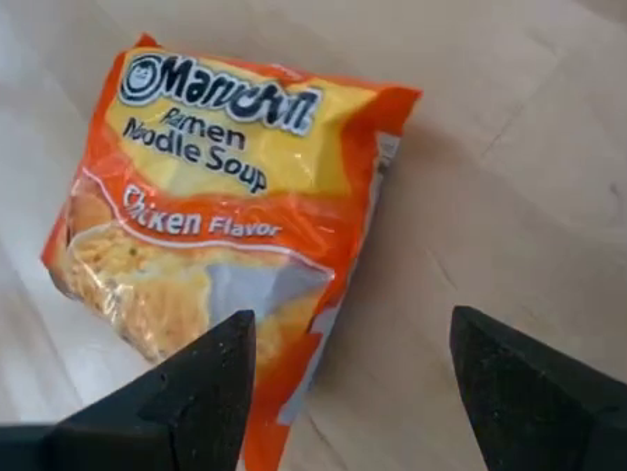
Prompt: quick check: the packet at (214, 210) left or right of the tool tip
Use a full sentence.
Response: With respect to the fingers, the packet at (214, 210) is located on the left.

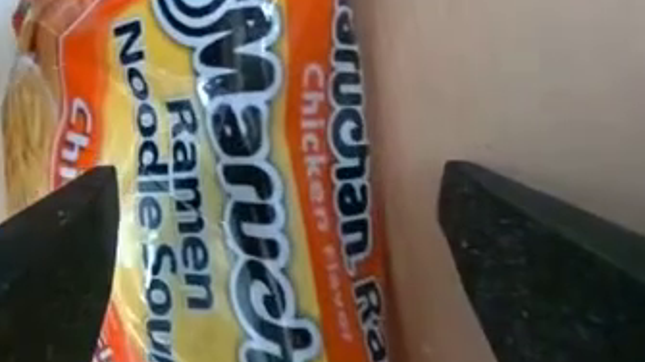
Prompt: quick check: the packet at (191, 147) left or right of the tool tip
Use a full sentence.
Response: With respect to the fingers, the packet at (191, 147) is located on the left.

